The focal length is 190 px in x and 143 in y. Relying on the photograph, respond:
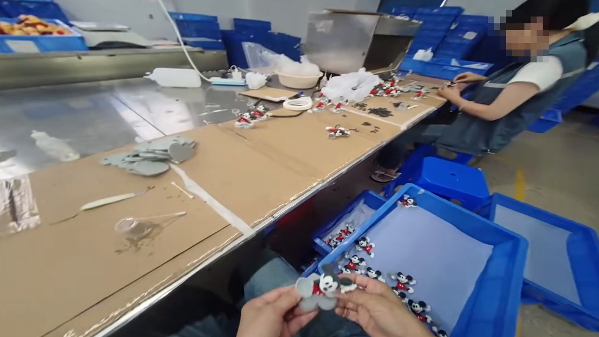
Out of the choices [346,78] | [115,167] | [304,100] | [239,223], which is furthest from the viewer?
[346,78]

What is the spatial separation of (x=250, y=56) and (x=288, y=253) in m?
1.314

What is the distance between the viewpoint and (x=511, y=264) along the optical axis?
607mm

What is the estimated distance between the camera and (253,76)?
2.850 ft

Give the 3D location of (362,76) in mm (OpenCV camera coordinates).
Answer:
(289, -561, 863)

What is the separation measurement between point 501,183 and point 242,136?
2197mm

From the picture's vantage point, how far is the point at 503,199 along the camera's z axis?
3.566ft

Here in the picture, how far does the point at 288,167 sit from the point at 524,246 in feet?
2.805

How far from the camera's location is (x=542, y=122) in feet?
4.338

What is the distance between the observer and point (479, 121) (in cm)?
93.3

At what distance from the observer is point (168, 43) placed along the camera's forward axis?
1063 millimetres

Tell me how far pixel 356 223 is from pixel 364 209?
0.099m

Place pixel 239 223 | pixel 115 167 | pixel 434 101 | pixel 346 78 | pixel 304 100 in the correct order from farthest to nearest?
pixel 434 101
pixel 346 78
pixel 304 100
pixel 115 167
pixel 239 223

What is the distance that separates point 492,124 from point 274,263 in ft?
3.959

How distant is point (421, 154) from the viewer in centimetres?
117.5

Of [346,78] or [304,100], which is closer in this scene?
[304,100]

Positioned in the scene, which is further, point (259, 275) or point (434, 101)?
point (434, 101)

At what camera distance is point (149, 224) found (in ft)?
1.005

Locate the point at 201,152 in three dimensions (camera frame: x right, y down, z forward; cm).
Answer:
(-24.0, -5.3, 46.9)

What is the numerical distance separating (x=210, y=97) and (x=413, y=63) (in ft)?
5.044

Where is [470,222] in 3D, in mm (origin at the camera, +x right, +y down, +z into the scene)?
(665, 278, 748)

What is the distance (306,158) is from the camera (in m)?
0.488

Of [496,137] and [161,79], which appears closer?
[161,79]
